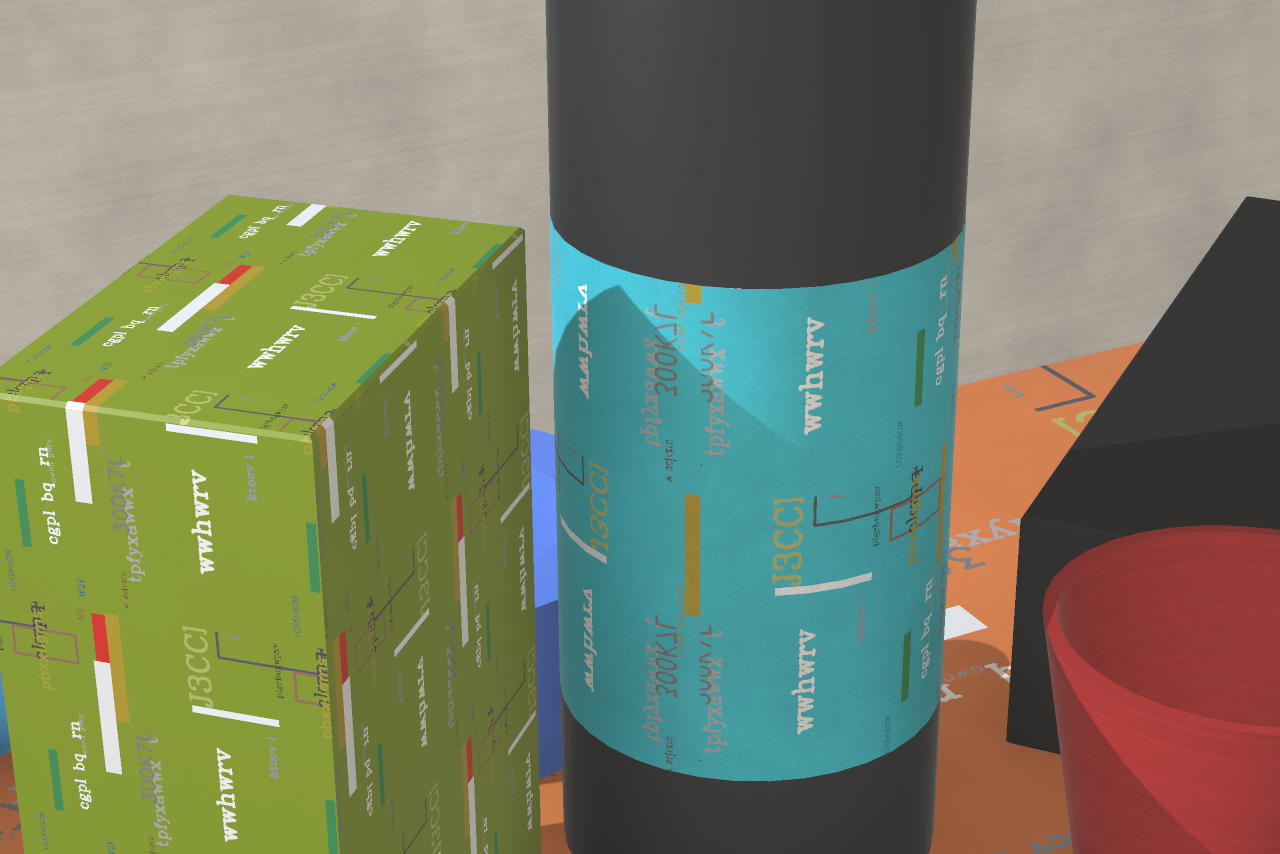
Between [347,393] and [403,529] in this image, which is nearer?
[347,393]

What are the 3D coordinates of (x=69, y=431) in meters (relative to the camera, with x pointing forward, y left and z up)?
(0.436, 0.097, -0.001)

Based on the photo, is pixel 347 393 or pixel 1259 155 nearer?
pixel 347 393

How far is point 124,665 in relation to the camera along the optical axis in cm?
45.4

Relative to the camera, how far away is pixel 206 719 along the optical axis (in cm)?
45.3

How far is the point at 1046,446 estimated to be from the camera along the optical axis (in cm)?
79.6

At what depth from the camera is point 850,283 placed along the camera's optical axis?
0.510 meters

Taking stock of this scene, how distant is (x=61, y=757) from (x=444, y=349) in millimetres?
102

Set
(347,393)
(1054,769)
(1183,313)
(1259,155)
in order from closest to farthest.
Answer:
(347,393) < (1054,769) < (1183,313) < (1259,155)

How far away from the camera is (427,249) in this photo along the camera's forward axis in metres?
0.497

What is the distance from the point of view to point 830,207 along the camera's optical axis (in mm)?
501

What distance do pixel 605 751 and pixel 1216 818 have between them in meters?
0.135

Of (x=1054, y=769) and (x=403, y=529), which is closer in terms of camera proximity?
(x=403, y=529)

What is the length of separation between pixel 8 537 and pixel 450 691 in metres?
0.095

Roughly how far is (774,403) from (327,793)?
126 millimetres

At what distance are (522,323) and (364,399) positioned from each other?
0.259ft

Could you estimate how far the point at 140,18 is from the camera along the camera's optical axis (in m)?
0.970

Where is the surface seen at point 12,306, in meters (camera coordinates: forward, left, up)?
(0.990, 0.242, 0.046)

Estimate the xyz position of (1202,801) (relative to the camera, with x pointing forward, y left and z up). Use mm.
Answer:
(516, -113, -75)

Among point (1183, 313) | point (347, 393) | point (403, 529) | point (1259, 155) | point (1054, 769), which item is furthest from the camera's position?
point (1259, 155)

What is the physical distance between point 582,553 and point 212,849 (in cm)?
12.2

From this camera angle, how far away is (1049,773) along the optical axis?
0.631 meters

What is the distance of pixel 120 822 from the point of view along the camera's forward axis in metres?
0.470
